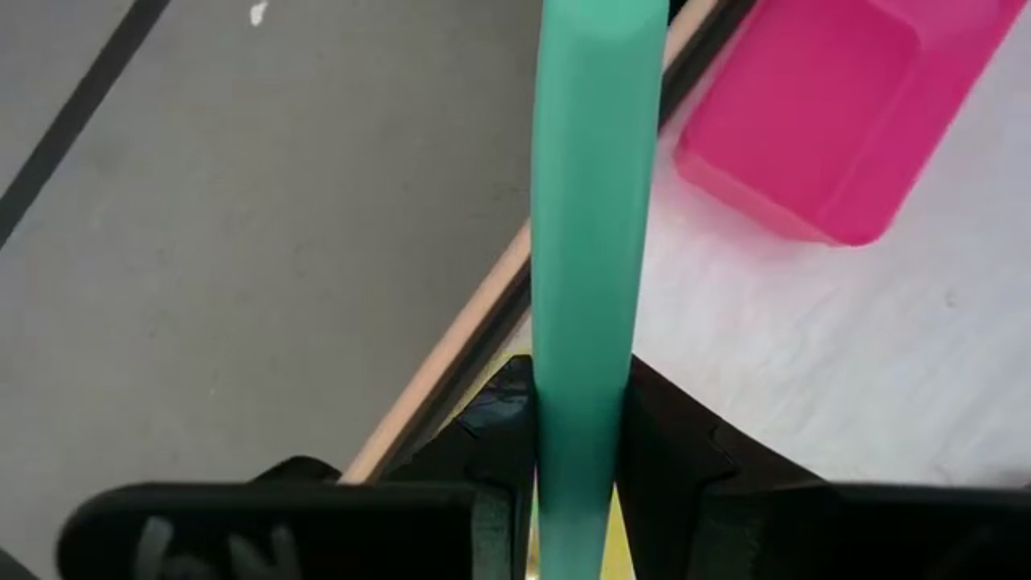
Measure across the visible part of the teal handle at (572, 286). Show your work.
Physical span ≈ 1.7 cm
Edges: (531, 283), (637, 292)
Span in the image = √((637 - 531)² + (292 - 283)²) = 106 px
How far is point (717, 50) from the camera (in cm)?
34.0
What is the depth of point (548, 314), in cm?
8.2
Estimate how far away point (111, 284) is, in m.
1.25
